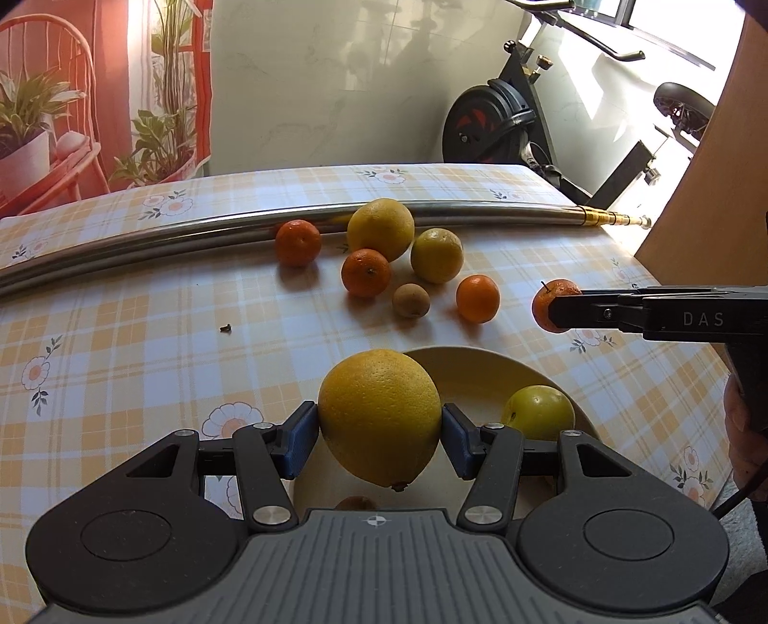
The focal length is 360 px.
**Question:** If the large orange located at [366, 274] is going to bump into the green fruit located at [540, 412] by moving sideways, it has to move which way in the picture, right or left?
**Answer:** right

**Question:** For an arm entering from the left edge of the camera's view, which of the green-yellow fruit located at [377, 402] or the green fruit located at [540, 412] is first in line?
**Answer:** the green-yellow fruit

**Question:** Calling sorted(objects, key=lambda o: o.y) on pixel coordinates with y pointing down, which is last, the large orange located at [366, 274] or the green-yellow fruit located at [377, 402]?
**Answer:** the green-yellow fruit

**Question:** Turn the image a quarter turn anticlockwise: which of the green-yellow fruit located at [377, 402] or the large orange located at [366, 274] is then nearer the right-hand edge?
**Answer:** the green-yellow fruit

